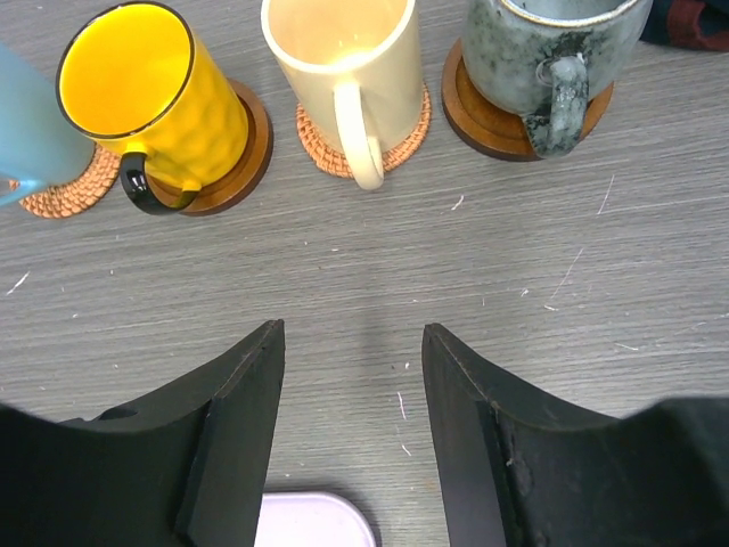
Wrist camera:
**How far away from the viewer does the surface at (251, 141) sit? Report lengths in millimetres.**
322 mm

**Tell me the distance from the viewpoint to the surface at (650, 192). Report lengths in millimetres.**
277 mm

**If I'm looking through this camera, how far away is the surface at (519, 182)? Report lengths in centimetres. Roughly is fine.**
29 cm

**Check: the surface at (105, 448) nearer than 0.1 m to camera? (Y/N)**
Y

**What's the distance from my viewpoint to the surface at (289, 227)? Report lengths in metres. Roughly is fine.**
0.32 m

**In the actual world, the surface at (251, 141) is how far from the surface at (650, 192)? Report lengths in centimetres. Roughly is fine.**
27 cm

